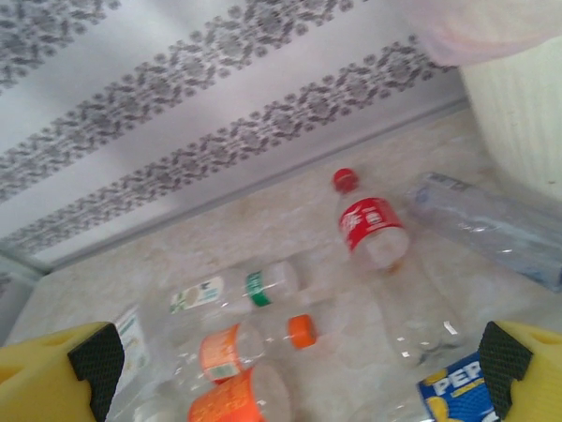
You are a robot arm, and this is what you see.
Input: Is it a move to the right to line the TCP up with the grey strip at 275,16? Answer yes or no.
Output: no
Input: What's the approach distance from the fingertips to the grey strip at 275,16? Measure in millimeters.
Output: 422
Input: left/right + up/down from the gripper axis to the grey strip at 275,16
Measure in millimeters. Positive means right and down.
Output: [-28, -80]
